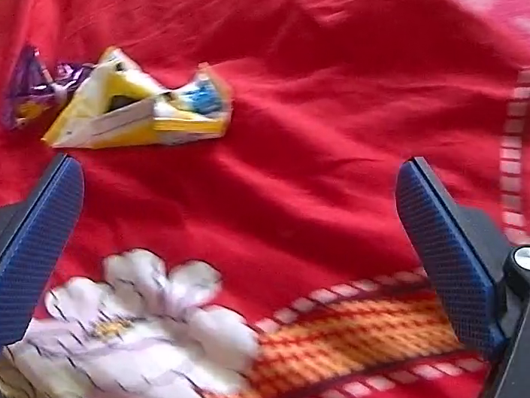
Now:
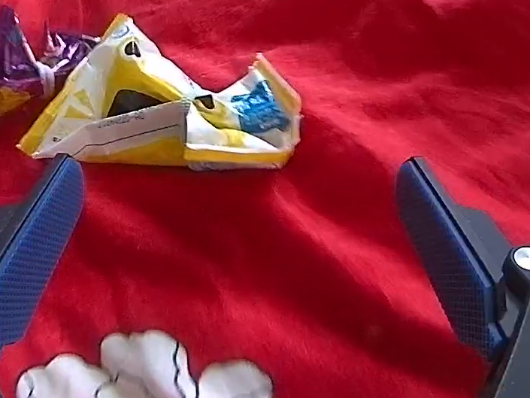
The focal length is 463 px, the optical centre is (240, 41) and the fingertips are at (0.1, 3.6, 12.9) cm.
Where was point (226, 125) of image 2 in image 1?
[182, 108]
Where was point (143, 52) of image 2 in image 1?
[127, 69]
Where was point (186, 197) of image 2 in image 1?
[159, 162]
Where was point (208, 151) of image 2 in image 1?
[169, 122]
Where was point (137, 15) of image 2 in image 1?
[123, 47]
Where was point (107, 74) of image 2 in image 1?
[104, 86]
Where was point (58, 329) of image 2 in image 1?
[74, 261]
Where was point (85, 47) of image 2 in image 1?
[86, 70]
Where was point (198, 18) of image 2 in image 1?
[165, 46]
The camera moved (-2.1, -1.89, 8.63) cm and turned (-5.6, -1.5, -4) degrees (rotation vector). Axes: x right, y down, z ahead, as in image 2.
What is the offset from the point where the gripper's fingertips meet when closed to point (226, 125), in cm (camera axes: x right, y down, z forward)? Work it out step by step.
In image 1: (182, 108)
Lens distortion: small
Corrected for the turn = (182, 108) rotated by (5.6, 1.5, 4) degrees = (192, 58)
Parallax in y = 58 − 125 = -67 px
Pixels from centre = 58 − 41 = 17 px
Depth = (focal length × move down − pixels from centre × move ahead) / parallax = (463 × (-1.89) − 17 × 8.63) / (-67) = (-875.07 − 146.71) / (-67) = -1021.78 / (-67) = 15.3 cm
Right of the camera = (x − centre x) × depth / focal length = (226 − 240) × 15.3 / 463 = -0.5 cm
Down from the camera = (y − centre y) × depth / focal length = (125 − 41) × 15.3 / 463 = 2.8 cm
From the fingertips = (right, down, depth) − fingertips = (-0.5, 2.8, 15.3) − (0.1, 3.6, 12.9) = (-0.6, -0.8, 2.4) cm
If I closed now, would that point be between the fingertips? no
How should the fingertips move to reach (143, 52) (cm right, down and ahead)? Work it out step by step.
In image 1: (127, 69)
Lens distortion: small
Corrected for the turn = (127, 69) rotated by (5.6, 1.5, 4) degrees = (140, 16)
Parallax in y = 16 − 52 = -36 px
Pixels from centre = 16 − 41 = -25 px
Depth = (focal length × move down − pixels from centre × move ahead) / parallax = (463 × (-1.89) − (-25) × 8.63) / (-36) = (-875.07 − (-215.75)) / (-36) = -659.32 / (-36) = 18.3 cm
Right of the camera = (x − centre x) × depth / focal length = (143 − 240) × 18.3 / 463 = -3.8 cm
Down from the camera = (y − centre y) × depth / focal length = (52 − 41) × 18.3 / 463 = 0.4 cm
From the fingertips = (right, down, depth) − fingertips = (-3.8, 0.4, 18.3) − (0.1, 3.6, 12.9) = (-3.9, -3.2, 5.4) cm
If I closed now, would that point be between the fingertips? no
